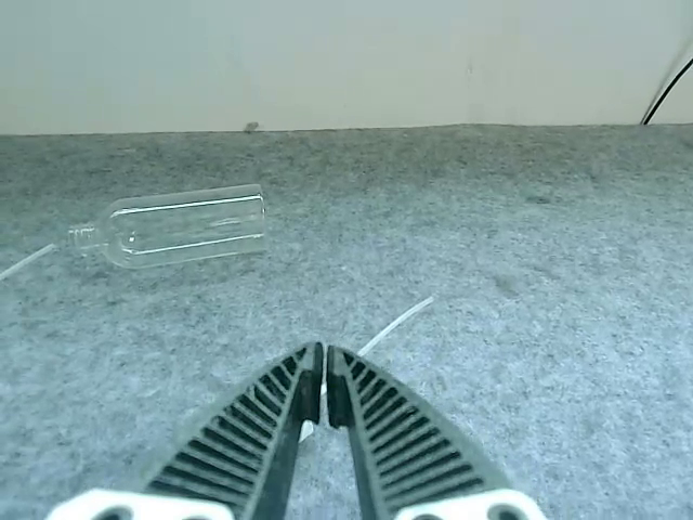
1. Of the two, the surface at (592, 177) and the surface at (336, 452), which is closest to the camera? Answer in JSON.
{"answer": "surface at (336, 452)"}
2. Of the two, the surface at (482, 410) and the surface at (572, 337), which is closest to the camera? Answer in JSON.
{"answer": "surface at (482, 410)"}
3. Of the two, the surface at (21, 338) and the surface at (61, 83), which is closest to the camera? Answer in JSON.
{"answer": "surface at (21, 338)"}
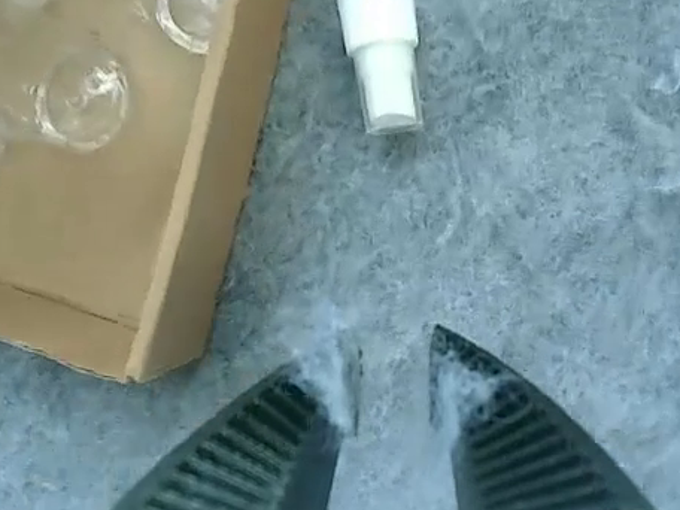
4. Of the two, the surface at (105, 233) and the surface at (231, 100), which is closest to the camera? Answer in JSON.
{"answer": "surface at (231, 100)"}
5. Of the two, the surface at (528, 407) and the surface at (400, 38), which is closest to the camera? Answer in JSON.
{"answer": "surface at (528, 407)"}
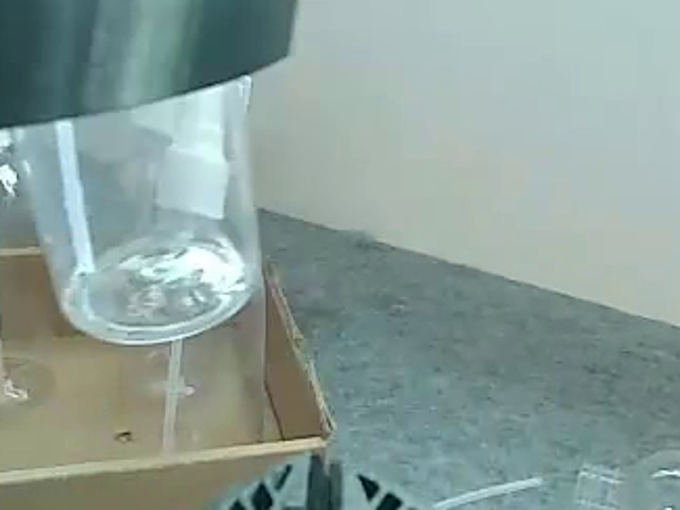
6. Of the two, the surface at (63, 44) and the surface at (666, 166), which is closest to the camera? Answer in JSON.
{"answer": "surface at (63, 44)"}
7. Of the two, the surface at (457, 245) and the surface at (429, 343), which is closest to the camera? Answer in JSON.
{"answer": "surface at (429, 343)"}
